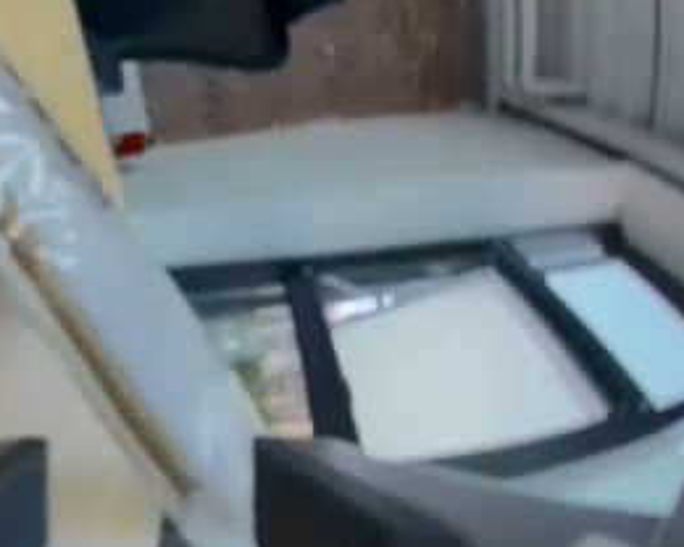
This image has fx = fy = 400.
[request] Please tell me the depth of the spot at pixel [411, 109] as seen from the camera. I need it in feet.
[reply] 8.4
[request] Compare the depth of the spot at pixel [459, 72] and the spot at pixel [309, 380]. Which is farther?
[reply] spot at pixel [459, 72]
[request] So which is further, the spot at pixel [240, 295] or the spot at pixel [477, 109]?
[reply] spot at pixel [477, 109]
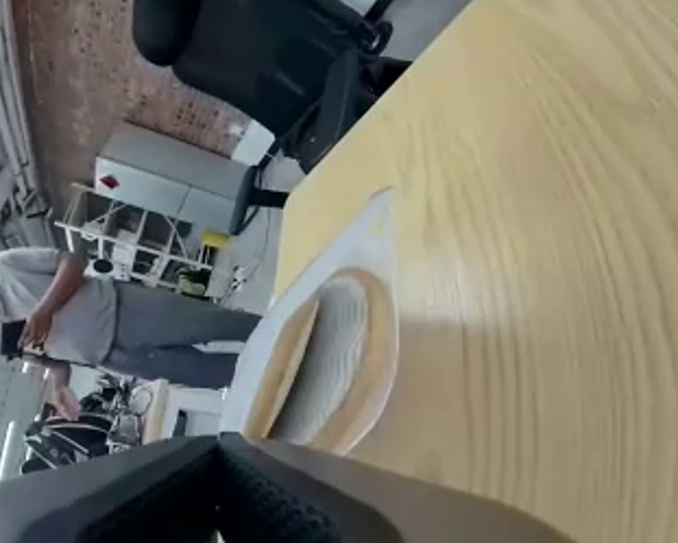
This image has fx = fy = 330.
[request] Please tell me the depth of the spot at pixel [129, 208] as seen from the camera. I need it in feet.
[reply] 10.9
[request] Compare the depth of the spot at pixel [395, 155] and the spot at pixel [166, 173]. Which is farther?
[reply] spot at pixel [166, 173]
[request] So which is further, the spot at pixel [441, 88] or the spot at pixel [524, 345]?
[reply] spot at pixel [441, 88]
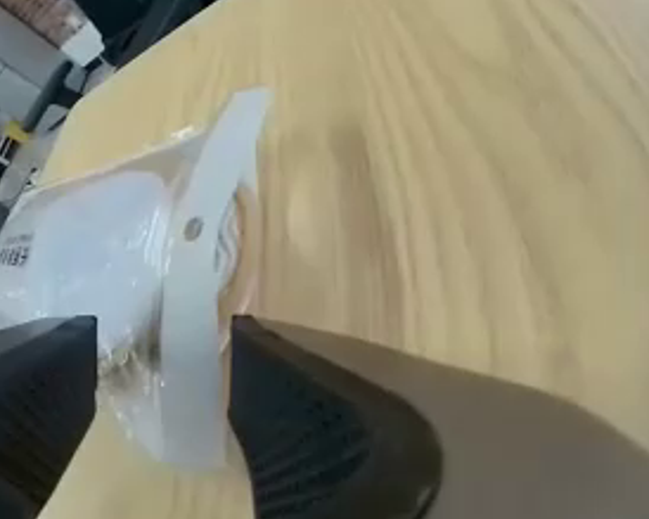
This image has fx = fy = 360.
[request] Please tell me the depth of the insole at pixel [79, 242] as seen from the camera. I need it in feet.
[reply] 0.4
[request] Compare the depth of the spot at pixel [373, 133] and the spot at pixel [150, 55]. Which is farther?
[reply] spot at pixel [150, 55]
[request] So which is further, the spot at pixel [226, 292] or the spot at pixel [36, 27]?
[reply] spot at pixel [36, 27]
